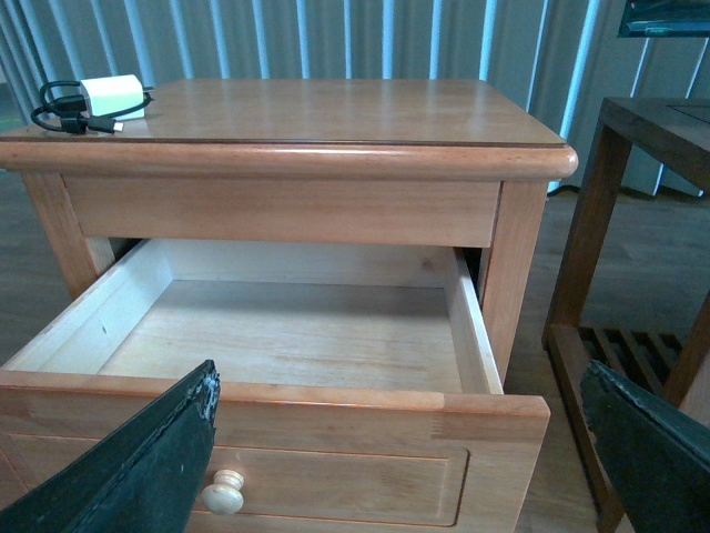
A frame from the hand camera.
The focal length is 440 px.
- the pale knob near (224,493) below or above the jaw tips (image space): Below.
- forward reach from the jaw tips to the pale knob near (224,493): 8.5cm.
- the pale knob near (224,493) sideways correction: Left by 8.6cm.
